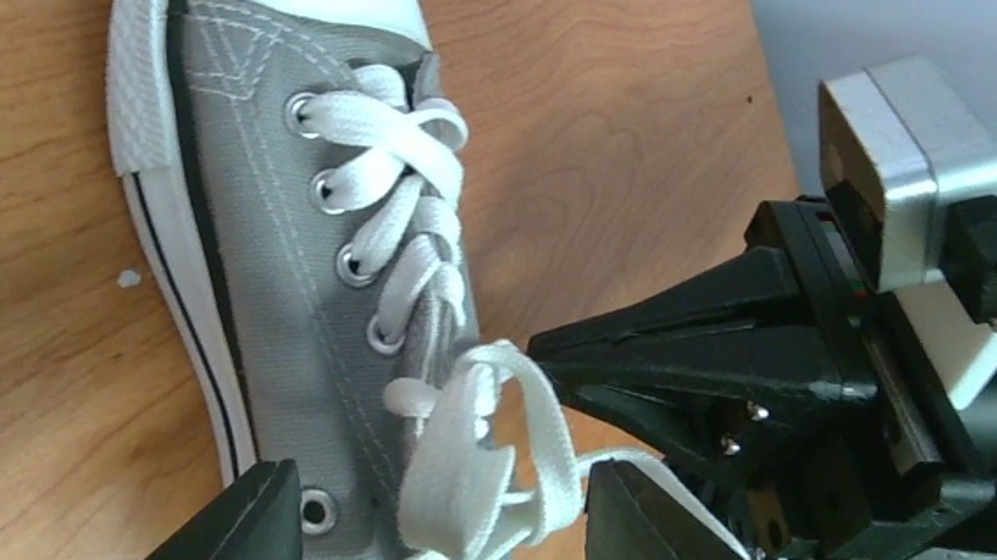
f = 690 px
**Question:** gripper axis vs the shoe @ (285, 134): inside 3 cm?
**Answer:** No

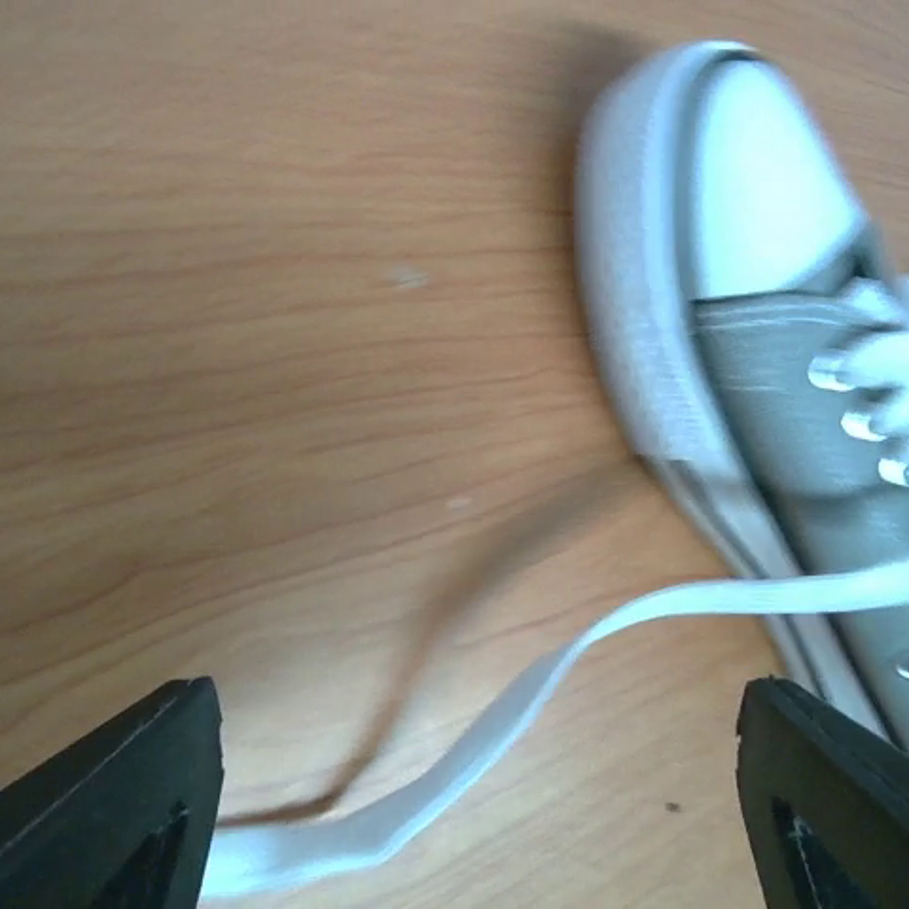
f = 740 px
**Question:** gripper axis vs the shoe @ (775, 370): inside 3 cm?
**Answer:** No

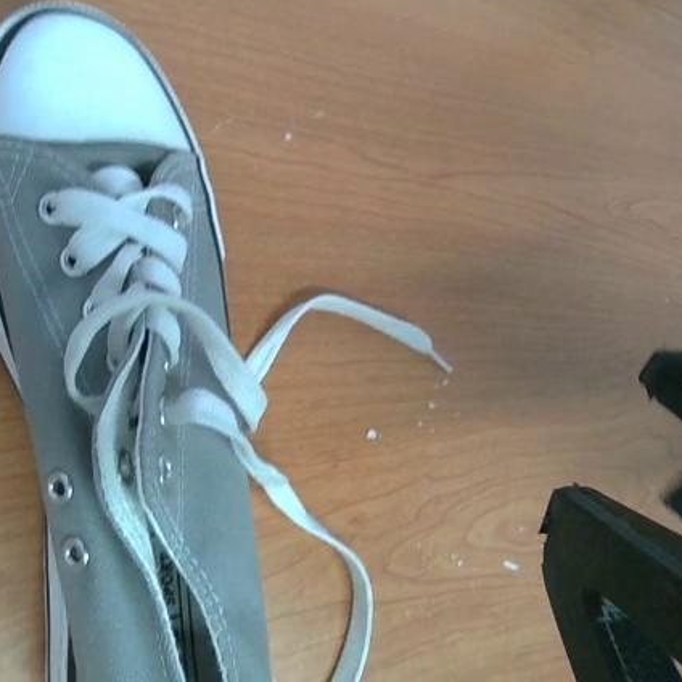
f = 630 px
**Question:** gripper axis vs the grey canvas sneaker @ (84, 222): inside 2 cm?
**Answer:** No

